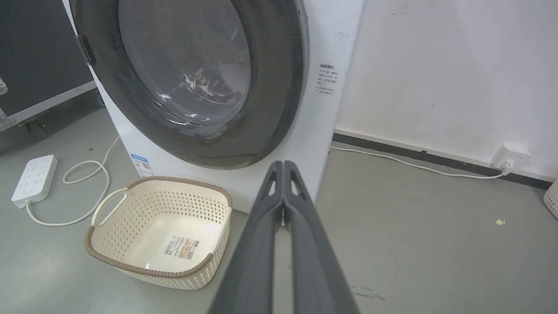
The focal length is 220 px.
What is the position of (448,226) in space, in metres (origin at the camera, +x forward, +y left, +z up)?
(0.686, -0.571, -0.235)

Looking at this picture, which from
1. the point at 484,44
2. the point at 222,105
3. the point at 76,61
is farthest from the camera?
the point at 76,61

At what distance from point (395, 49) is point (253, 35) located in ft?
2.121

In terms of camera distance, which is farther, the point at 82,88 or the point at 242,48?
the point at 82,88

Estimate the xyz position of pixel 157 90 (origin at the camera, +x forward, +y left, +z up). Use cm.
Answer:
(49.6, 28.1, 15.2)

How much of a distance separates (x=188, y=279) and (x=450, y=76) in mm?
984

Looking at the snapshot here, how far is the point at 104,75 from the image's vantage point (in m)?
0.465

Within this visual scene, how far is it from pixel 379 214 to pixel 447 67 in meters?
0.551

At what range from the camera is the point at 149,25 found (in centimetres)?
41.7

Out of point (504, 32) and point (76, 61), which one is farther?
point (76, 61)

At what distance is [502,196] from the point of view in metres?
0.787

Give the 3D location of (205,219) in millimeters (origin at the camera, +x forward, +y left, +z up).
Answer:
(643, 218, -194)

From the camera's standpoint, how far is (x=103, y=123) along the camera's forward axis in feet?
3.575

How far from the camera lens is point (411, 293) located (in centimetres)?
52.9

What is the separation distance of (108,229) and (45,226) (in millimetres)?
347

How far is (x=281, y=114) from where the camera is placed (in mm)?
340

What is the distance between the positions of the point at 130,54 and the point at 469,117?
1083 millimetres

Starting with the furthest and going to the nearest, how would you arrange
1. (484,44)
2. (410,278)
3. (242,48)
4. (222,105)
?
(484,44) → (410,278) → (222,105) → (242,48)

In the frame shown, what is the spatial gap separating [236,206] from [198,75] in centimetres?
38.2

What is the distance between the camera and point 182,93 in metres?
0.504

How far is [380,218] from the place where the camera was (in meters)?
0.707

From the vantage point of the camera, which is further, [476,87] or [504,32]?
[476,87]

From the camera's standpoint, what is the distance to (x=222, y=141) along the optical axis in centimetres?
43.5
